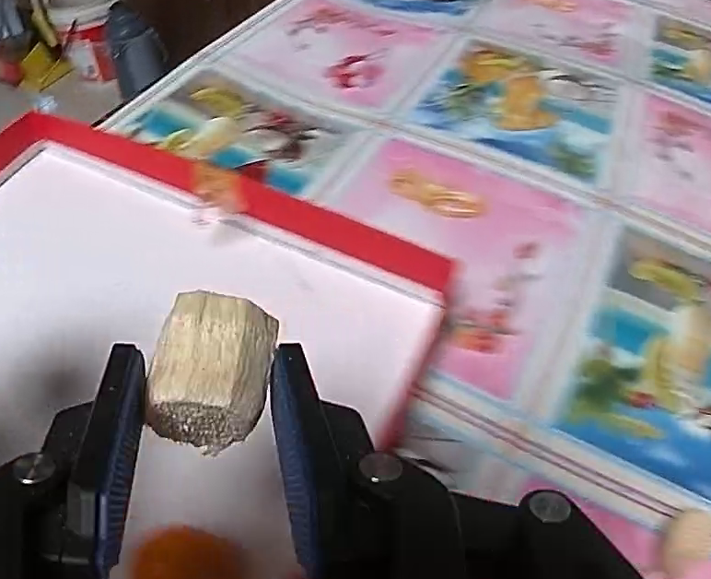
Tell me whether the surface at column 314, row 552 is closer to the camera than the surface at column 595, row 245.
Yes.
Check whether the surface at column 385, row 404 lies at a greater depth than the surface at column 186, row 265.
No.
For this image, determine the depth of the surface at column 569, row 180. No need to be exact.
31 centimeters.
Length of the straight line joining the surface at column 569, row 180 and the surface at column 314, row 552? No need to be exact.
28 centimeters.
Depth comparison between the surface at column 208, row 417 and the surface at column 627, row 502: which is farther?
The surface at column 627, row 502.
